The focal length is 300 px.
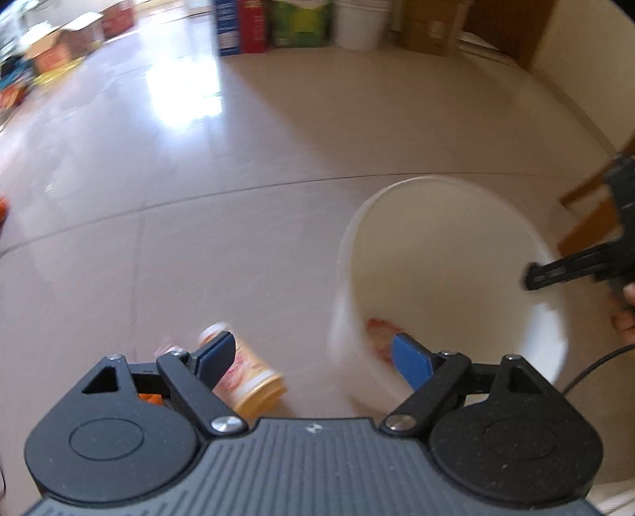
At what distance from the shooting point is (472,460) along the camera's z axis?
0.144 ft

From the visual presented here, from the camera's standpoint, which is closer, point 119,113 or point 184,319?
point 184,319

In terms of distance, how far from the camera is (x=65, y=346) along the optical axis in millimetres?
423

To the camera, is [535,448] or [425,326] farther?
[425,326]

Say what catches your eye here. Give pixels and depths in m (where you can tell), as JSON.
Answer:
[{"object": "yellow-orange cylindrical container", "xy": [254, 376], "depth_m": 0.369}, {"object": "white pail", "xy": [357, 24], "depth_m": 0.933}, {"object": "red snack wrapper", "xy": [380, 329]}, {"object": "white bin", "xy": [456, 246]}]

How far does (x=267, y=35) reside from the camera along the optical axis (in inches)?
37.27

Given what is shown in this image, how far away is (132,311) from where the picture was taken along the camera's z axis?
18.62 inches

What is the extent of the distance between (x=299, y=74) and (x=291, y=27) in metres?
0.398

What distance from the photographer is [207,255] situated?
20.79 inches

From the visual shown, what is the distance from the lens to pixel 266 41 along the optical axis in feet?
3.103

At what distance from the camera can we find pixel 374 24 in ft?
3.078

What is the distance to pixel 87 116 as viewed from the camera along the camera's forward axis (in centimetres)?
74.8

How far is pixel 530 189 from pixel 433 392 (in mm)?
855

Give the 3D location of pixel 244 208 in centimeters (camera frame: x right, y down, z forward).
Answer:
(-13.5, -11.4, 57.1)

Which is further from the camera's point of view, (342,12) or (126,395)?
(342,12)

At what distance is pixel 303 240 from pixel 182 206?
0.875ft

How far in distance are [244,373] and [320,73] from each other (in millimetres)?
891

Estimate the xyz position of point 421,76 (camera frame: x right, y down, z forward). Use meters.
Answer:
(0.391, -0.684, 0.857)
